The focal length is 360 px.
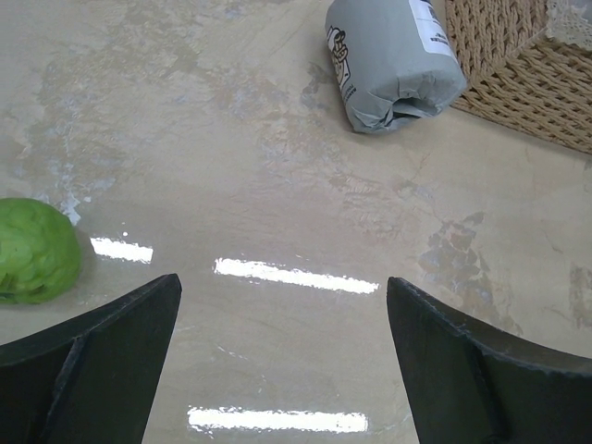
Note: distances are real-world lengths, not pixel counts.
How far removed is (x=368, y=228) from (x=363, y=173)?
0.059 meters

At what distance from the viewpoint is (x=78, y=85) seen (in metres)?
0.308

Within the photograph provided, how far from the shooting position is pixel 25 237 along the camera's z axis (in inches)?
8.35

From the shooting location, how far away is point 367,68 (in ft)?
1.062

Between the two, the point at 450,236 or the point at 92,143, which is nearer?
the point at 92,143

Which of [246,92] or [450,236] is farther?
[450,236]

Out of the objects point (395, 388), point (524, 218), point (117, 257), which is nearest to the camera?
point (117, 257)

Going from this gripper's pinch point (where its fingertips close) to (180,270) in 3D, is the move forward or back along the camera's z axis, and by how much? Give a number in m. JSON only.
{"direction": "forward", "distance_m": 0.154}

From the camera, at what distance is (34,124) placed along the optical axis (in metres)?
0.290

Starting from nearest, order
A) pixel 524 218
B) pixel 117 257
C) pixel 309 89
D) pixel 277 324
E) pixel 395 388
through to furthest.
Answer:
pixel 117 257 < pixel 277 324 < pixel 395 388 < pixel 309 89 < pixel 524 218

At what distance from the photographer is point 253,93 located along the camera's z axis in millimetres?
362

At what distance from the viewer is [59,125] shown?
0.296 m

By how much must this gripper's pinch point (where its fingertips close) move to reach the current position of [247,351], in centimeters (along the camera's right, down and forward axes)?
(-3.8, 8.3, 15.7)

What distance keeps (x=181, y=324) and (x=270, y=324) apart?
0.245 ft

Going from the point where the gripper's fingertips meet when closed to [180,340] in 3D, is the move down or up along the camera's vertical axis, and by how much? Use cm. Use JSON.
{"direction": "down", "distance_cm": 6.9}

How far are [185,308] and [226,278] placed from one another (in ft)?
0.134

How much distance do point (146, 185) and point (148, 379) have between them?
22.5 cm

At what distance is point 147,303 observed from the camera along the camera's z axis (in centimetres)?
11.6

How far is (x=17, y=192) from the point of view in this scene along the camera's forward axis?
27.5 centimetres

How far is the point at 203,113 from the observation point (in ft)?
1.114

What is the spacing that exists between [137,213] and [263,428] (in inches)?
8.16

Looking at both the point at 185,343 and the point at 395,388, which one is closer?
the point at 185,343

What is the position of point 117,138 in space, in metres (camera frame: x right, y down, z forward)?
(-0.159, -0.075, 0.309)

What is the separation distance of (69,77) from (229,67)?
14.2 cm

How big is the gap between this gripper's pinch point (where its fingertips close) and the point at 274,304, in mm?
180

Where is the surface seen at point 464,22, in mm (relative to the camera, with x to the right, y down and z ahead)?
(202, -251, 442)

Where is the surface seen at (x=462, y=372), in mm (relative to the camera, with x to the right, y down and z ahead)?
(36, 33, 80)
